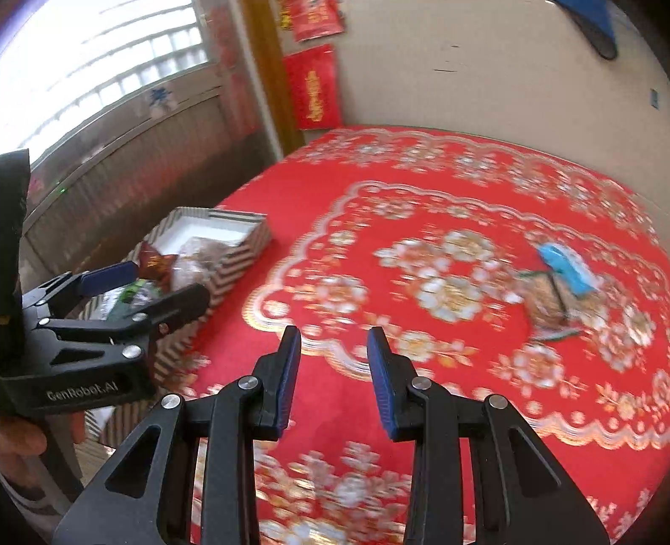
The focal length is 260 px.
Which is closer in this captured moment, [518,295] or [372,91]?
[518,295]

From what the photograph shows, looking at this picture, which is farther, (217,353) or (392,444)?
(217,353)

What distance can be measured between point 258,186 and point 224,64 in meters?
0.436

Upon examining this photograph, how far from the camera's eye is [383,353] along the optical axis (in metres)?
0.091

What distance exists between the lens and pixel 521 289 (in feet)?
0.687

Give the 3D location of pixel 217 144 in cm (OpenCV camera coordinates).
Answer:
(-32.1, -35.0, 59.6)

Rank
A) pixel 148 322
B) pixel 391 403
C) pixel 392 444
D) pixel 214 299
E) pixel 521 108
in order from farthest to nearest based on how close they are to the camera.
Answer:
pixel 521 108 > pixel 214 299 > pixel 392 444 > pixel 148 322 > pixel 391 403

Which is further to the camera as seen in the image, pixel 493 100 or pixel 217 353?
pixel 493 100

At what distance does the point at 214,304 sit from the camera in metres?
0.258

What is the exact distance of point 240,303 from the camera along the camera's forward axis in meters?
0.264

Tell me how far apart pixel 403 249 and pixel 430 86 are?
0.489m

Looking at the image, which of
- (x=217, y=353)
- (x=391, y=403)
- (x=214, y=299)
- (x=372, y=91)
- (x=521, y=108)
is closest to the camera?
(x=391, y=403)

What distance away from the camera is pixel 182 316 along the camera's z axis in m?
0.112

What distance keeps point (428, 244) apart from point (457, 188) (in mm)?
144

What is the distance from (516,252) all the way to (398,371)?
0.821 ft

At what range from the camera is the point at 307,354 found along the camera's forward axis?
0.692 feet

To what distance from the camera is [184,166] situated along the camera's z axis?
0.541m

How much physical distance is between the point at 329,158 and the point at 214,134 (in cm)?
35.7

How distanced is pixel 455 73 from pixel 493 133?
0.167 metres

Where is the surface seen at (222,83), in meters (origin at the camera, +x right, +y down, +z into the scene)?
(-0.304, -0.513, 0.518)

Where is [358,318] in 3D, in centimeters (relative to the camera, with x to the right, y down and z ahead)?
(2.1, 4.0, 22.7)

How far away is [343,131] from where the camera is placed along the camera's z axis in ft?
2.007

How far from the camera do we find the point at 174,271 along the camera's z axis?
265 mm
